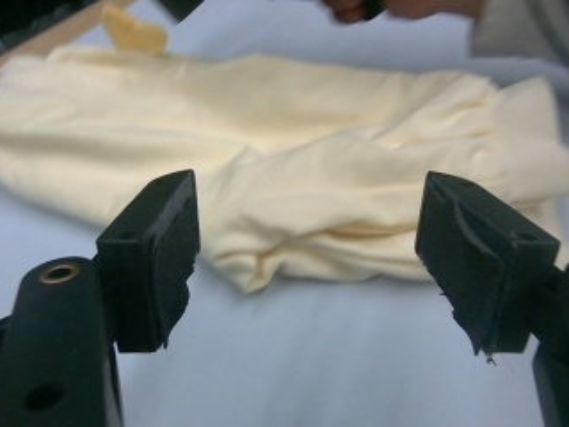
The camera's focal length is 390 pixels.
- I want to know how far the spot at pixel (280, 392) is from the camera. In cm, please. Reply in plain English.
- The depth of the spot at pixel (280, 392) is 17.5 cm.
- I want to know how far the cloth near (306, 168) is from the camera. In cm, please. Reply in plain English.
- The depth of the cloth near (306, 168) is 22.1 cm.
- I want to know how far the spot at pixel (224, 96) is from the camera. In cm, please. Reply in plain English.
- The depth of the spot at pixel (224, 96) is 27.7 cm.
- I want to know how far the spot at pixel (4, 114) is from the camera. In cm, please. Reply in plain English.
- The depth of the spot at pixel (4, 114) is 25.6 cm.
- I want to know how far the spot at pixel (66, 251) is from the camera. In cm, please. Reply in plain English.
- The depth of the spot at pixel (66, 251) is 23.7 cm.
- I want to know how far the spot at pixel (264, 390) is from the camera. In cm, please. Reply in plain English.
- The depth of the spot at pixel (264, 390) is 17.7 cm.
